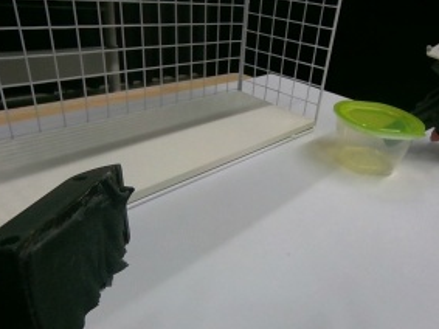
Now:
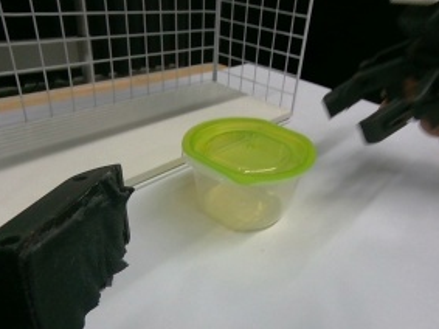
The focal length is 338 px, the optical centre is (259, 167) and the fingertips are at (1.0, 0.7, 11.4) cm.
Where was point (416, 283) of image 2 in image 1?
[435, 289]
